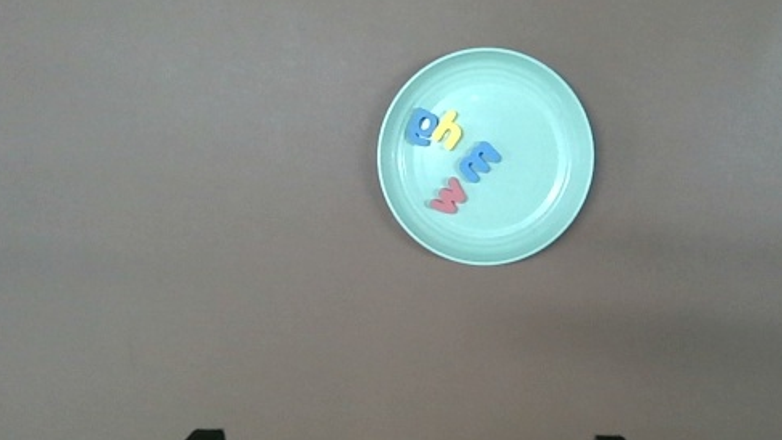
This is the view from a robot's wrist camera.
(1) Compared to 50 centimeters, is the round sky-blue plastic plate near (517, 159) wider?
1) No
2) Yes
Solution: 1) No
